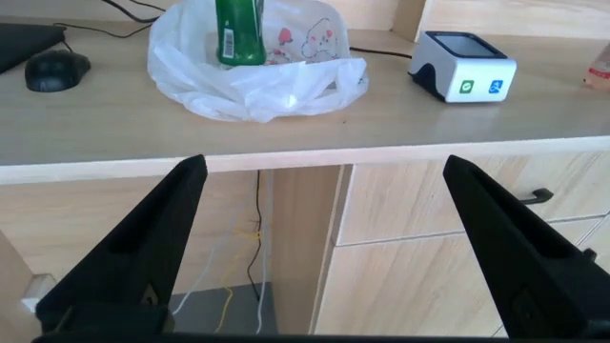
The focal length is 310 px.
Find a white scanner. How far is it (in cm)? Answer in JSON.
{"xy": [465, 66], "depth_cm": 39.9}
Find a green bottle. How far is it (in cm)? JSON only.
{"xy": [238, 30], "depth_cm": 39.8}
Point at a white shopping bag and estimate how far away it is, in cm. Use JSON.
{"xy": [257, 81], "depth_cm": 25.3}
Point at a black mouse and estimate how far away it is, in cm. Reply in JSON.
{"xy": [57, 70], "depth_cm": 36.9}
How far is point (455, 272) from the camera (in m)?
0.52
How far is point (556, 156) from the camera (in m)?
0.39
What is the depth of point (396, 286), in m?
0.51
